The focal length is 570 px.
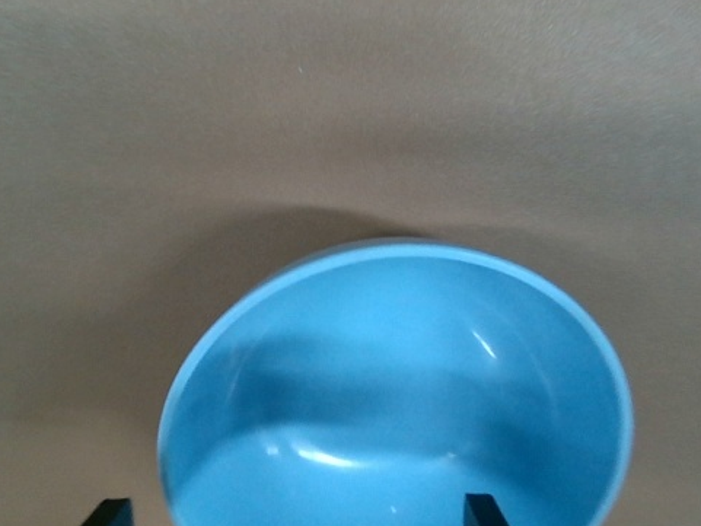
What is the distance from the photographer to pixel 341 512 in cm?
20.0

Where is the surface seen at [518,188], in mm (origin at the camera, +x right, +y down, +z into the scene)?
(55, -24, 190)

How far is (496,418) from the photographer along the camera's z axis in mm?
201

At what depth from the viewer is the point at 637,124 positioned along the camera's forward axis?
7.31 inches

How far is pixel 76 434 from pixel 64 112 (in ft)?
0.39

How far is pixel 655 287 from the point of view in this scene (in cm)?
20.6

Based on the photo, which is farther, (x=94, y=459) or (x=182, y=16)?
(x=94, y=459)

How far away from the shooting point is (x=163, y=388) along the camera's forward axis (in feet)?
0.67

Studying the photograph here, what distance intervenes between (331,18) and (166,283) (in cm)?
10.0

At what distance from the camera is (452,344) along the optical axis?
0.20 metres

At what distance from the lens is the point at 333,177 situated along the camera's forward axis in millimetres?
184

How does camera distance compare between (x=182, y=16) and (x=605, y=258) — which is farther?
(x=605, y=258)

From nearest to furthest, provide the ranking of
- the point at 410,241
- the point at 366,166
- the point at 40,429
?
the point at 410,241
the point at 366,166
the point at 40,429

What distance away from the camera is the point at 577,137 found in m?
0.19

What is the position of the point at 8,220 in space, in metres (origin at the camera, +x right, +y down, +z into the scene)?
(-0.112, -0.014, 0.181)

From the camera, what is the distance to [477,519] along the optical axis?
132 millimetres

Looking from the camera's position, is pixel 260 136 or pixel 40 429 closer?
pixel 260 136

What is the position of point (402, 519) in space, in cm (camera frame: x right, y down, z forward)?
(1.9, 9.4, 20.2)

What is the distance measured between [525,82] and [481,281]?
6.3 centimetres

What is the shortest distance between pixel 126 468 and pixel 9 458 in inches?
1.76

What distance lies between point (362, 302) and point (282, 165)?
0.05m

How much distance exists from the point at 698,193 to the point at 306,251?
0.441 feet

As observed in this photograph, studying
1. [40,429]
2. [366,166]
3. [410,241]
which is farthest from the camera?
[40,429]
